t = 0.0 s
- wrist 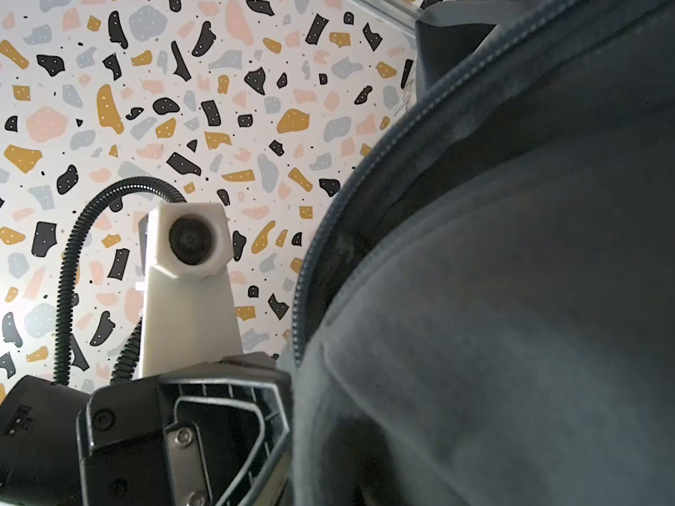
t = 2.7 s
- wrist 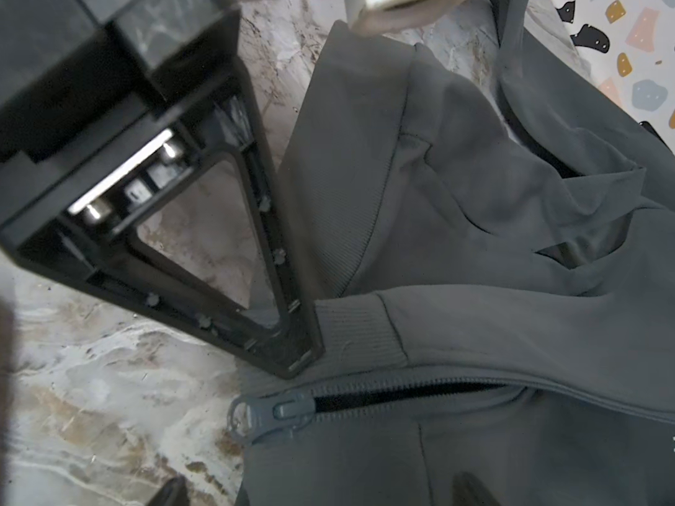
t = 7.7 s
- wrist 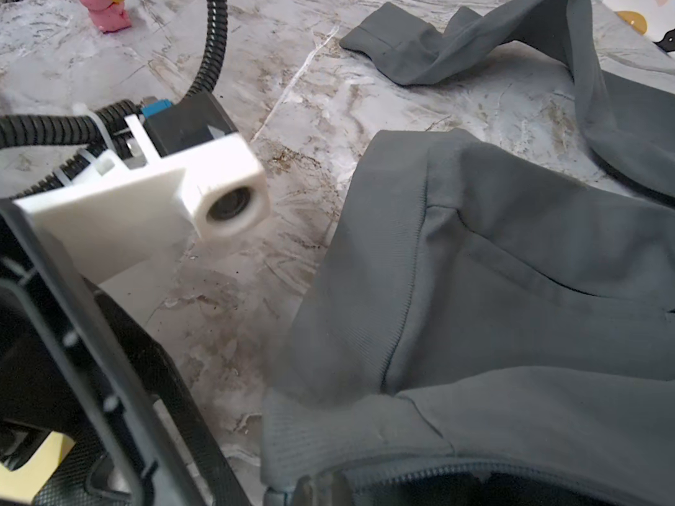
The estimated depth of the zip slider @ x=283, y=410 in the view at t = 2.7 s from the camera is 4.8 inches.
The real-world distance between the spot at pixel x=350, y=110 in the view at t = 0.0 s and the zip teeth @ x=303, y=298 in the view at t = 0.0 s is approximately 28.6 inches.
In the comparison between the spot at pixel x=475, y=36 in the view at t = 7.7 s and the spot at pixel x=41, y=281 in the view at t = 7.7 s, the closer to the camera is the spot at pixel x=41, y=281 in the view at t = 7.7 s.
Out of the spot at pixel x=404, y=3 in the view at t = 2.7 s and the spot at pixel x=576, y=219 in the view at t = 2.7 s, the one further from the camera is the spot at pixel x=576, y=219 in the view at t = 2.7 s.
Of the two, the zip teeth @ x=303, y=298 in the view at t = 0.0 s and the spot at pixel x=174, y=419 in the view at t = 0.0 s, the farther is the spot at pixel x=174, y=419 in the view at t = 0.0 s.
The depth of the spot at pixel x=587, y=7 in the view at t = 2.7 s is 22.0 inches.
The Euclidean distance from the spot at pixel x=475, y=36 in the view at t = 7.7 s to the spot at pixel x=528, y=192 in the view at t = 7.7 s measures 7.4 inches.
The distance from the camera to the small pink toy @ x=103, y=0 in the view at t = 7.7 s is 16.5 inches.
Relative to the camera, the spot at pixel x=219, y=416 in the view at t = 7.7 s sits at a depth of 9.5 inches.
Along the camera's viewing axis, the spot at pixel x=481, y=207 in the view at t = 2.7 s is 13.0 inches out.
